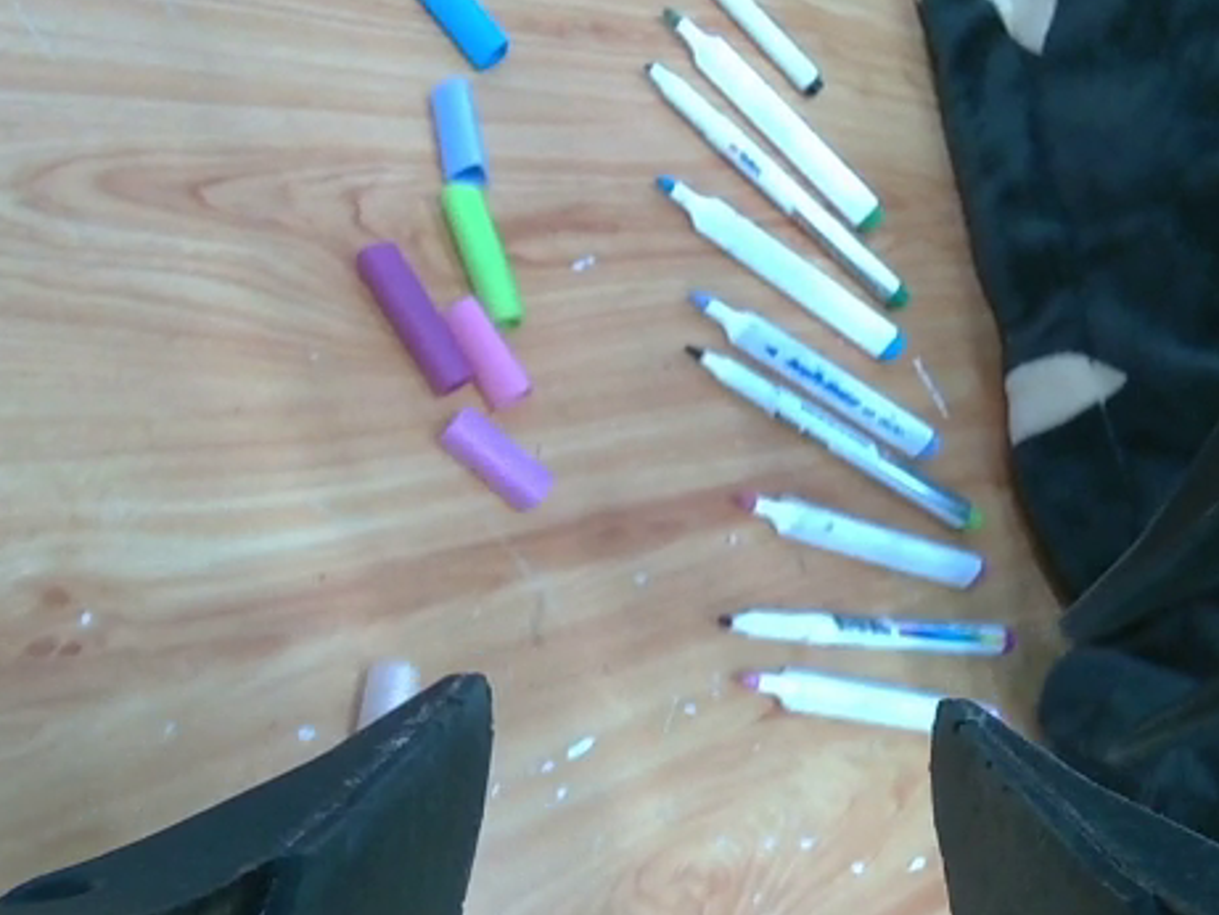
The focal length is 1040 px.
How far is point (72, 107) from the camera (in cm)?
24.4
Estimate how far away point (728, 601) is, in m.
0.318
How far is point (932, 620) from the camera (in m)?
0.371
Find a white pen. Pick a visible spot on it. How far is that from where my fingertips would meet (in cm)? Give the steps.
Where the fingertips would meet: at (706, 709), depth ≈ 14.9 cm
White pen: at (715, 56), depth ≈ 38.0 cm
Ahead = object depth - fingertip depth = 38.0 - 14.9 = 23.1 cm
Right of the fingertips ≈ 0.2 cm
Down from the fingertips ≈ -21.2 cm
Straight-line distance = sqrt(ahead^2 + right^2 + down^2) = sqrt(23.1^2 + 0.2^2 + (-21.2)^2) = 31.4 cm
